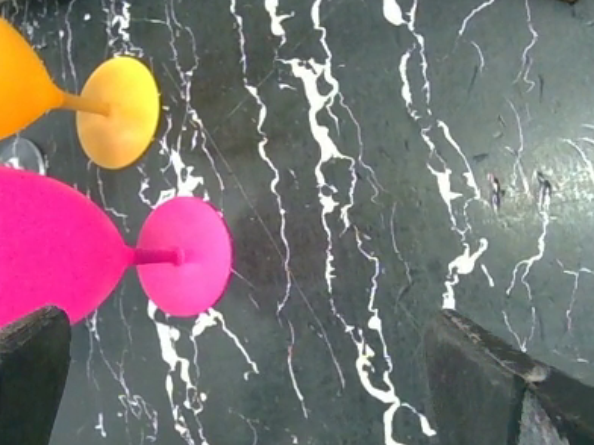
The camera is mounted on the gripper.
the depth at point (494, 62)? [inches]
Around 12.7 in.
Less than 20 in between the lens and point (532, 64)? Reply YES or NO.
YES.
Quick one: depth of point (158, 306)? [inches]
Around 16.5 in.
Report the depth value at point (100, 161). [inches]
Around 17.5 in.
What's the depth to point (540, 77)? [inches]
Around 12.3 in.
Between point (575, 303) and point (215, 394), which is further from where the shot was taken?
Point (215, 394).
